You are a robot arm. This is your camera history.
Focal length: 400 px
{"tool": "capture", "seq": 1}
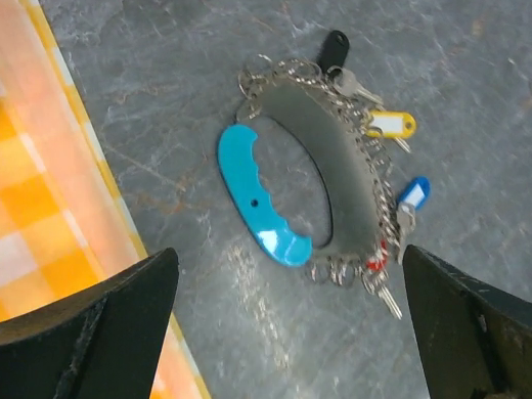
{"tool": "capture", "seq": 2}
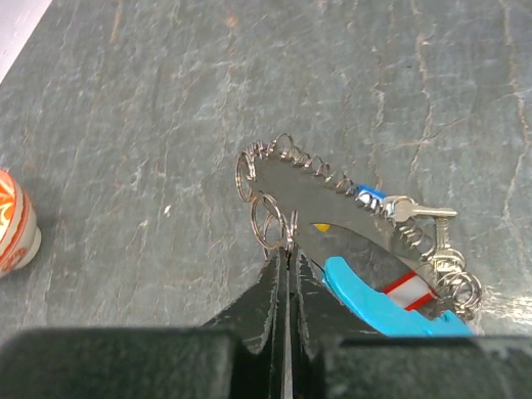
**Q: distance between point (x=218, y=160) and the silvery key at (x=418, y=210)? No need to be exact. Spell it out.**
eighteen centimetres

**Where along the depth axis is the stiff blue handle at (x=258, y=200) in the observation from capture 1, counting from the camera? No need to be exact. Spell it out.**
thirty centimetres

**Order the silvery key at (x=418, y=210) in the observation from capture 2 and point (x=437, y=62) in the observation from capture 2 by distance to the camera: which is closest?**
the silvery key at (x=418, y=210) in the observation from capture 2

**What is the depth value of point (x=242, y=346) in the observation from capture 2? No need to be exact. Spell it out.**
four centimetres

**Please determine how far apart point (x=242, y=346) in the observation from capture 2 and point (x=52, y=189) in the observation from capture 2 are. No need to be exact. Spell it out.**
forty-six centimetres

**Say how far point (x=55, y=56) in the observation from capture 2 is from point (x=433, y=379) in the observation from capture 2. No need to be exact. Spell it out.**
sixty-three centimetres

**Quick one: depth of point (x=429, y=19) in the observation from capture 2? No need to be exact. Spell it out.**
thirty-six centimetres

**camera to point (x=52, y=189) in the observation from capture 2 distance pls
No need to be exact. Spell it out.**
forty-four centimetres

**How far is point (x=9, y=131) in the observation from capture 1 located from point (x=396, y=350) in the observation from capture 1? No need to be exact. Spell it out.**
thirty-two centimetres

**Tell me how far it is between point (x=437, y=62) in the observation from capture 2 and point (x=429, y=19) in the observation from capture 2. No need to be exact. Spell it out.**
five centimetres

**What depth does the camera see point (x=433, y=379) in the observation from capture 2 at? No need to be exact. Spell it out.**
three centimetres

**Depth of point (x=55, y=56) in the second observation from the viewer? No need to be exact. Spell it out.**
fifty-five centimetres

